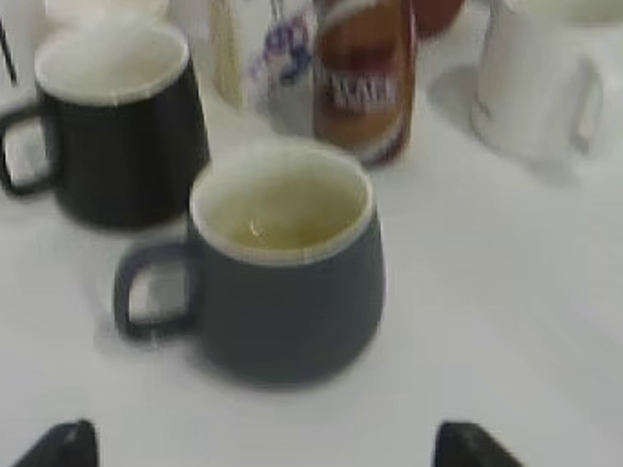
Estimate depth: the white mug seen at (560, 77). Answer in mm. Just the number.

473

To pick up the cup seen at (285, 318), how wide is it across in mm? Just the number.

111

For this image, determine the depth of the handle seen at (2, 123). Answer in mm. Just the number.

449

